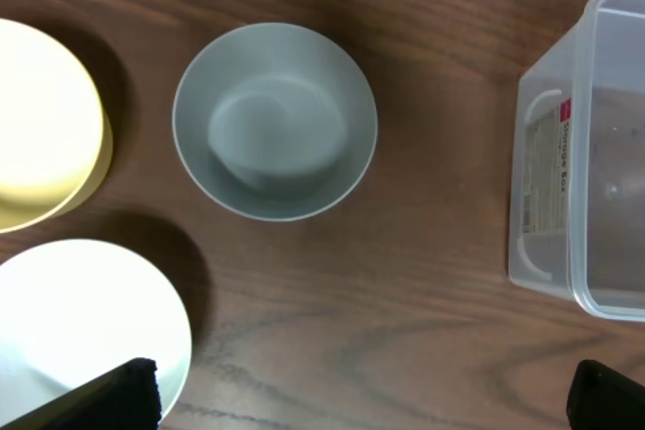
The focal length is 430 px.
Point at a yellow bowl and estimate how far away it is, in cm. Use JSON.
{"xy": [4, 125], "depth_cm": 27.1}
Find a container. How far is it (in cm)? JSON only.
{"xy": [554, 164], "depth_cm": 25.1}
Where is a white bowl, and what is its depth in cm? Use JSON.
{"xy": [64, 328], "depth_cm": 27.0}
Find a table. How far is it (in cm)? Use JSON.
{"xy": [362, 402], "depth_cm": 29.8}
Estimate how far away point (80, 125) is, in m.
0.277
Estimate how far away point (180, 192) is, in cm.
28.7
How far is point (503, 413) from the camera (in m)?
0.314
